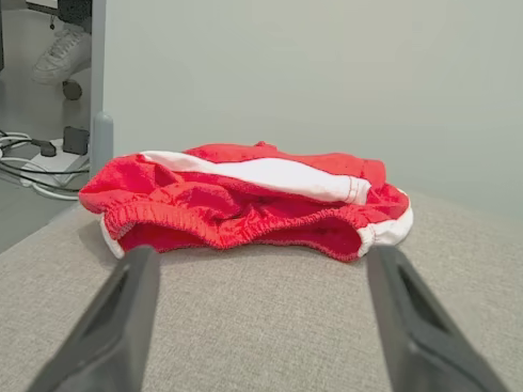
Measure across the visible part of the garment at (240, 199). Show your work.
True span: about 25.9 cm
Endpoints: (79, 197), (409, 203)
Span in the image = sqrt((409 - 79)^2 + (203 - 197)^2) = 330 px
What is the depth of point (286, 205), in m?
0.388
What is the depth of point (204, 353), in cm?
28.3
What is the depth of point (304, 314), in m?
0.321
